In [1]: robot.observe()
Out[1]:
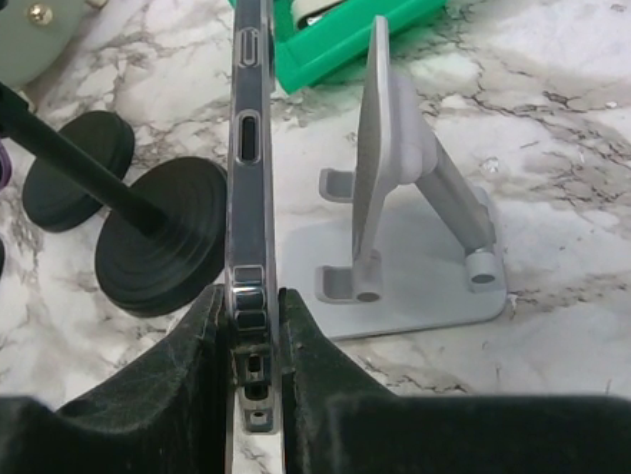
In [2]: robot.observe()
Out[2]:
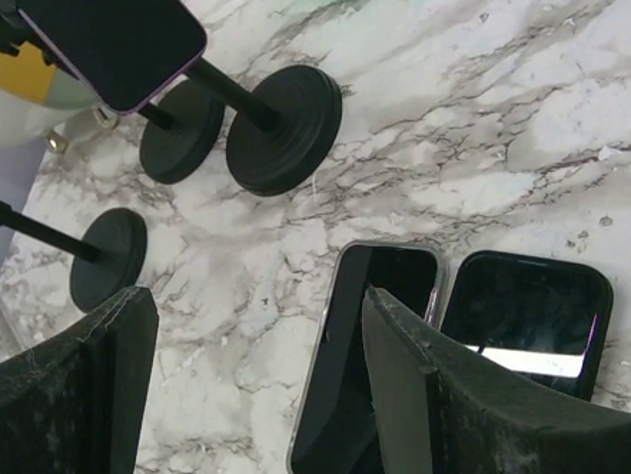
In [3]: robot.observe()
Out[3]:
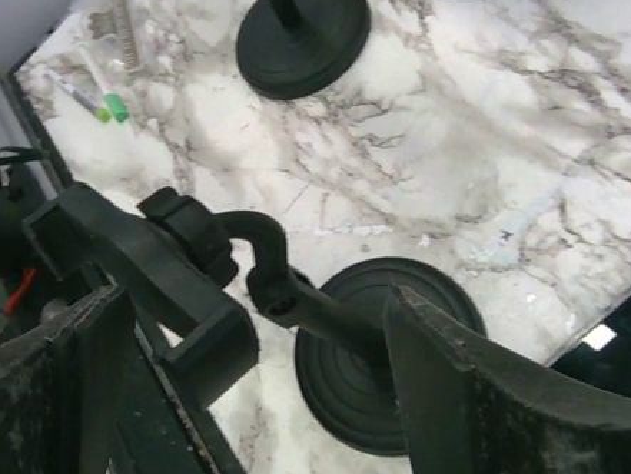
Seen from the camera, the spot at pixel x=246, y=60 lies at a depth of 43.9 cm.
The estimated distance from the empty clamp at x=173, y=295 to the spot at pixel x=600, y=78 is 30.6 cm.
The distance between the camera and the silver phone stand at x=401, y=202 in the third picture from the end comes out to 29.7 cm.
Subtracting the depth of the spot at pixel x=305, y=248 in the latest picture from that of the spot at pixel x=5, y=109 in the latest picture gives 20.5 cm.
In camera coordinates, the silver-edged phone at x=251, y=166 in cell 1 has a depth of 13.4 cm.
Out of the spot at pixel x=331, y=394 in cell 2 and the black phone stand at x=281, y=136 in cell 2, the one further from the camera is the black phone stand at x=281, y=136 in cell 2.
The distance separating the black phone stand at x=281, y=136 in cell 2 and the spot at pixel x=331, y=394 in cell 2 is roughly 20.1 cm.
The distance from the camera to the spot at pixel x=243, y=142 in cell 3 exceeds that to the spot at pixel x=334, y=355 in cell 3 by 9.7 cm.
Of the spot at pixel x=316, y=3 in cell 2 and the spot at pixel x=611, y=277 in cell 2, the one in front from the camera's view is the spot at pixel x=611, y=277 in cell 2.
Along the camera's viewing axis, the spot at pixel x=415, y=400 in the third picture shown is 12.3 cm out.
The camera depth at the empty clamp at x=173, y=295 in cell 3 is 13.5 cm.
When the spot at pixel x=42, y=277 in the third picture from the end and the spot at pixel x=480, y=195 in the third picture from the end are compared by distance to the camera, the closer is the spot at pixel x=480, y=195 in the third picture from the end.
